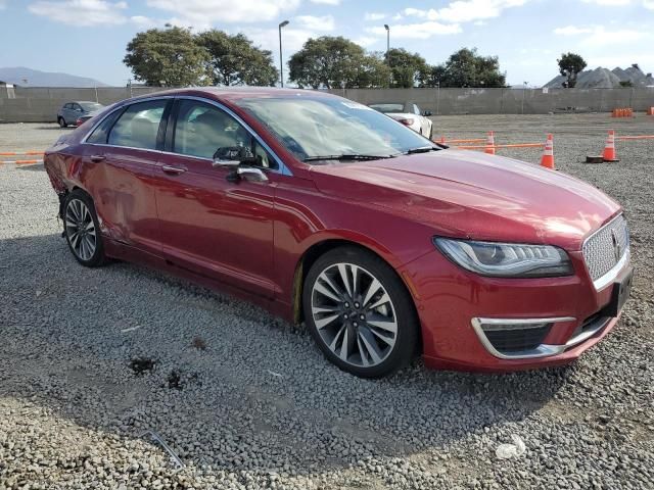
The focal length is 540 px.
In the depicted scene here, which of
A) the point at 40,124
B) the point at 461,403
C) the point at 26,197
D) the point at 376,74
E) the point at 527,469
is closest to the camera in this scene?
the point at 527,469

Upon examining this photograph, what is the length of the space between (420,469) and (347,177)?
1.62 metres

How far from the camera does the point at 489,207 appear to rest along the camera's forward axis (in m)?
2.81

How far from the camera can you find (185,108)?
164 inches

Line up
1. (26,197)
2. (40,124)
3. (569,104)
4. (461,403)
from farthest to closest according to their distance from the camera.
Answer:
(569,104) → (40,124) → (26,197) → (461,403)

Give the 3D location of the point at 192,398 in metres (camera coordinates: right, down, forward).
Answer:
(-0.75, 0.86, 3.01)

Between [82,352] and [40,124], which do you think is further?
[40,124]

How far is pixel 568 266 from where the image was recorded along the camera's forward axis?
2.68 metres

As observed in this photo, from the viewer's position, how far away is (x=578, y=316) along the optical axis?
2.73 metres

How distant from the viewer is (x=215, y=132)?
3.88 metres

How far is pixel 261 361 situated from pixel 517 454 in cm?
161

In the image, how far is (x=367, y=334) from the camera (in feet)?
10.3

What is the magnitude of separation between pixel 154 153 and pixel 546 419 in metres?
3.34

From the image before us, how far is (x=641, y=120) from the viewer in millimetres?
30922

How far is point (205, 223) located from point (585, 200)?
8.16 feet

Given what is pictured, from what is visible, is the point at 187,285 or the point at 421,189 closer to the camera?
the point at 421,189

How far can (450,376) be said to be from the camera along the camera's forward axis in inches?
127

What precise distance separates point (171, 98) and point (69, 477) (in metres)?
2.91

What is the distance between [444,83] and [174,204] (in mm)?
81143

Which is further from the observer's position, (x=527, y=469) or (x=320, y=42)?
(x=320, y=42)

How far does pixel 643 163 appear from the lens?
11711 mm

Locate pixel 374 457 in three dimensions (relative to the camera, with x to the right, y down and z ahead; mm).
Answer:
(223, 998, 2523)

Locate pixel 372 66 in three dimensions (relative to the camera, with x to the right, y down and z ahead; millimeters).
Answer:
(6036, -23667, 71500)
